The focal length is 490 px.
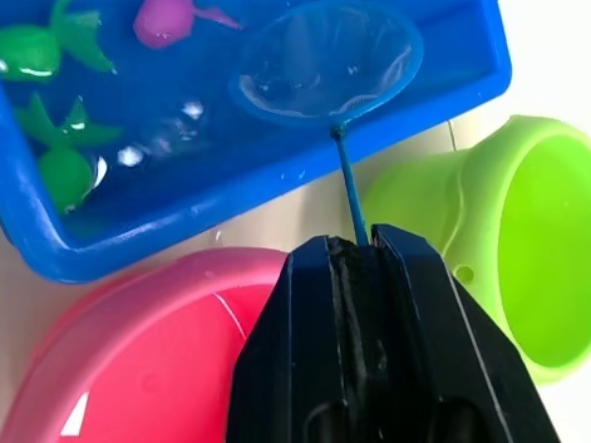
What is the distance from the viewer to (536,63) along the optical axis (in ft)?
1.103

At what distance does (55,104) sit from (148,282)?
0.229 feet

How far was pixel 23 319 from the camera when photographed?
6.70 inches

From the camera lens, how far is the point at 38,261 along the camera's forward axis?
13.3cm

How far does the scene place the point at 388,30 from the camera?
18.9cm

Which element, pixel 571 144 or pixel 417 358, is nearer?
pixel 417 358

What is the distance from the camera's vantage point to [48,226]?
132 millimetres

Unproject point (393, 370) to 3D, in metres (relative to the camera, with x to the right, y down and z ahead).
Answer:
(0.013, 0.019, 0.063)

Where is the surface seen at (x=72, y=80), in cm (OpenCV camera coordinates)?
(-7.7, -4.8, 17.1)

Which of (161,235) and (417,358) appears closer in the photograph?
(417,358)

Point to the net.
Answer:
[326, 60]

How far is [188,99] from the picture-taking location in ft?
0.641

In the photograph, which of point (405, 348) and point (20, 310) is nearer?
point (405, 348)

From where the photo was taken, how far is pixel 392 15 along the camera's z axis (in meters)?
0.193

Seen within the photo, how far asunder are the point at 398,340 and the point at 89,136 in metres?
0.147

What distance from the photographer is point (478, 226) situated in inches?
7.78

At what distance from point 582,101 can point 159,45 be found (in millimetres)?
336

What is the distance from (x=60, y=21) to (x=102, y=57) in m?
0.016
